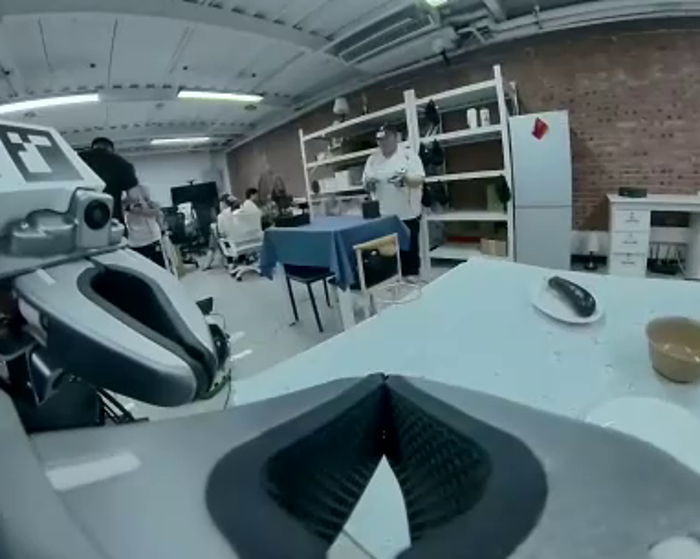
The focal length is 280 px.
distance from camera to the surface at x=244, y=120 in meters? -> approximately 5.27 m
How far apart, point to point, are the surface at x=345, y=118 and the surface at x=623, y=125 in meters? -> approximately 3.34 m
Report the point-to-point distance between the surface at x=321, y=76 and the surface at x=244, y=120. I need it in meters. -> approximately 2.51 m
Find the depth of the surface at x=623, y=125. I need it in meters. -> approximately 1.61 m
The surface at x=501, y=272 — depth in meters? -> approximately 0.65 m
